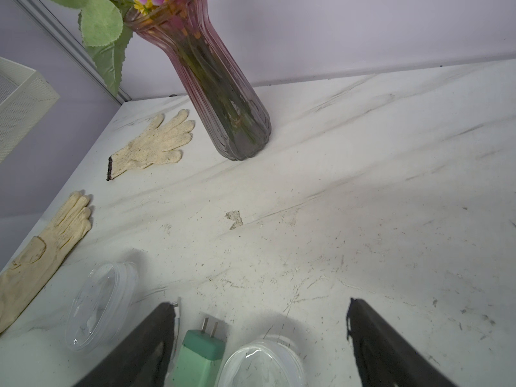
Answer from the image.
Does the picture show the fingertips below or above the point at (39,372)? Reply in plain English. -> The fingertips appear above the point at (39,372) in the picture.
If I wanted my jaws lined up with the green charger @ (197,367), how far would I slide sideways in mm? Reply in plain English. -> About 63 mm to the left.
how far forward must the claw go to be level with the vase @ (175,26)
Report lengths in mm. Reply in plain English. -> Looks like 192 mm.
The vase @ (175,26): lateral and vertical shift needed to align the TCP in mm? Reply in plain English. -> Correction is 83 mm to the left and 126 mm up.
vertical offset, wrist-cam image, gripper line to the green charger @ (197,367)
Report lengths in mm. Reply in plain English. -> Should be 159 mm down.
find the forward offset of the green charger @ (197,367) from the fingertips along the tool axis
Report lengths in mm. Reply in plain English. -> It's 57 mm.
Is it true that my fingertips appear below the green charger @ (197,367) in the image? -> No.
